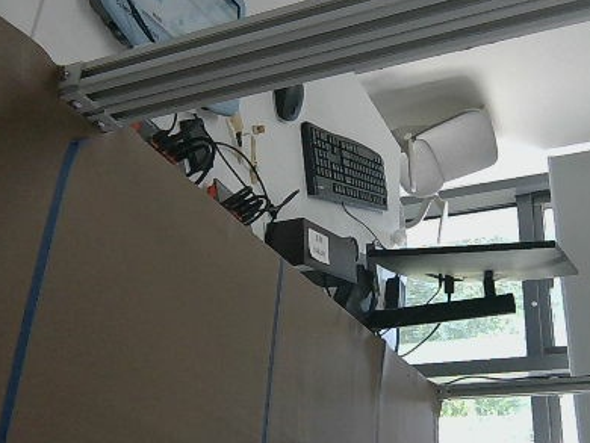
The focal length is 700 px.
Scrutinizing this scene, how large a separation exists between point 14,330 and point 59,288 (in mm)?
60

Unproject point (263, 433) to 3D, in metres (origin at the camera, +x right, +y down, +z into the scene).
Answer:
(-0.039, 0.267, 0.879)

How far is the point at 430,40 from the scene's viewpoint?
0.534 metres

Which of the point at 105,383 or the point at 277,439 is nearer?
the point at 105,383

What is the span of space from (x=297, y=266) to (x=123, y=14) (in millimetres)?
473

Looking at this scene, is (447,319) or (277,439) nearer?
(277,439)

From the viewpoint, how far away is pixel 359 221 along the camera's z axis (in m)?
1.574

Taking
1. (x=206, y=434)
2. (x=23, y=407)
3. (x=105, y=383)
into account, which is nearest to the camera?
(x=23, y=407)

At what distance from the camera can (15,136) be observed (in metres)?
0.595

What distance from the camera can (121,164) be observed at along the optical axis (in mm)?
711

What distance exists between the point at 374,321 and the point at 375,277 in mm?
97

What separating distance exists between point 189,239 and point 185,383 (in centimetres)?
15.8

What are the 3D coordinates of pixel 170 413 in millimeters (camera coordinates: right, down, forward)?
(-127, 196, 720)

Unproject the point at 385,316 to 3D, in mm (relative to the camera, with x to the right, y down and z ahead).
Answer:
(186, 197, 1440)

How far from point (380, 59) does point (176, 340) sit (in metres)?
0.370

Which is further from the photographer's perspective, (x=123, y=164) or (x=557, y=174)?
(x=557, y=174)

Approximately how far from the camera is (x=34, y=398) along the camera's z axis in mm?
570

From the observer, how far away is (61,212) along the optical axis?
628 mm

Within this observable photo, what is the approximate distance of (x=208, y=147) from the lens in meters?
0.911

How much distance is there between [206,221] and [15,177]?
10.74 inches

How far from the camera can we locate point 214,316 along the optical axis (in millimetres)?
817

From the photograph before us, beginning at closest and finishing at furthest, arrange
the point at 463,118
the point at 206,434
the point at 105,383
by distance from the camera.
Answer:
the point at 105,383 < the point at 206,434 < the point at 463,118

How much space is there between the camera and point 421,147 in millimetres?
2663
